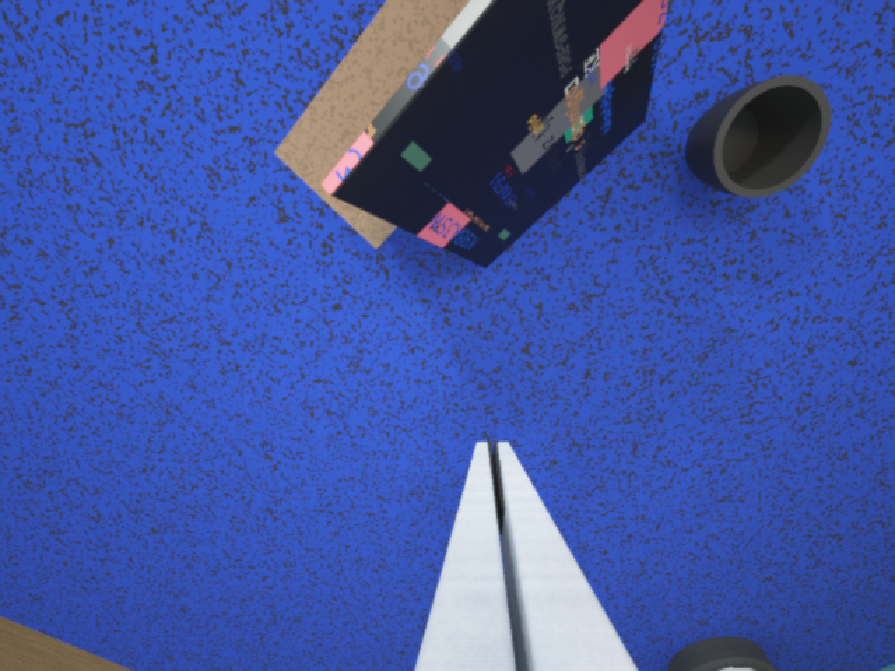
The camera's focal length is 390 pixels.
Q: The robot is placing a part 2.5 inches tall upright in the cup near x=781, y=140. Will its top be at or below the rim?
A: Nope.
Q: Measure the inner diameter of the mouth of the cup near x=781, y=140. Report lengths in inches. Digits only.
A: 1.5
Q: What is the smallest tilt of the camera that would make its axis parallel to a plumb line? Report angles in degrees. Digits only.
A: 24
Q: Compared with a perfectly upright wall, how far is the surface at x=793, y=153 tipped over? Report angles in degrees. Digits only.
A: 4
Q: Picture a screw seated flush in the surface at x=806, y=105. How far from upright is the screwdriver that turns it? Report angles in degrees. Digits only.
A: 88
